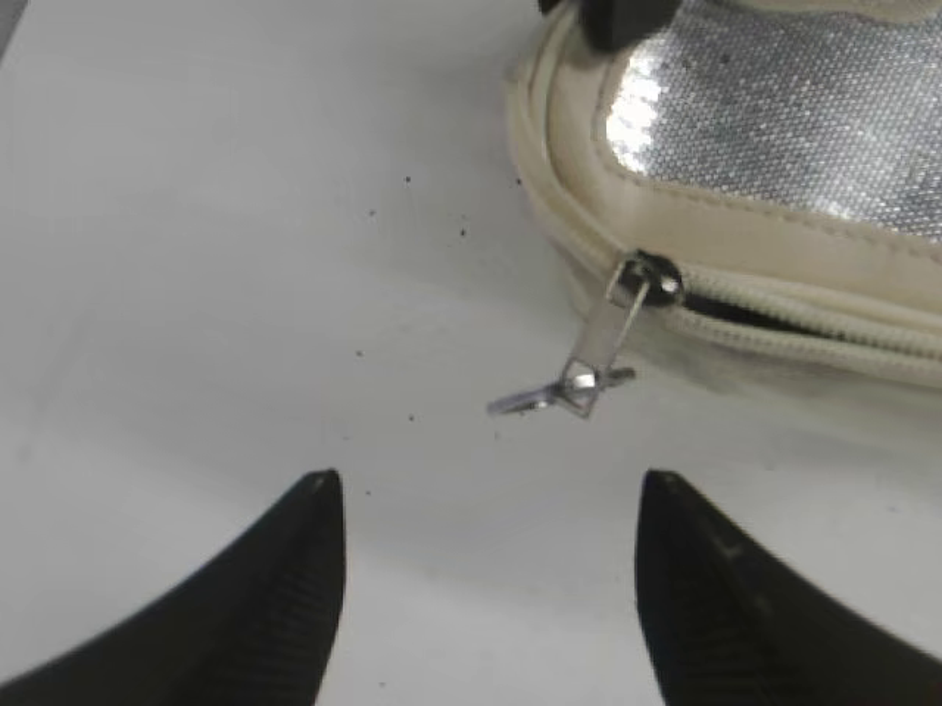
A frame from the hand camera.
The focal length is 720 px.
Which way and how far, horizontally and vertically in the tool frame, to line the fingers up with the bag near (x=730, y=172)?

Shift 4.5 cm to the right and 5.2 cm up.

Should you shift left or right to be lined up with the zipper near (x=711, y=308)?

Right, no doubt.

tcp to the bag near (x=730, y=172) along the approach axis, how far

Still 3.4 cm.

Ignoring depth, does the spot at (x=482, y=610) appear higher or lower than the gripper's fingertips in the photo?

The spot at (x=482, y=610) is lower in the photo.

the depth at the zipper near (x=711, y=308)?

Roughly 13.2 cm from the viewpoint.

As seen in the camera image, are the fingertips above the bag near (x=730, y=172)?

No.

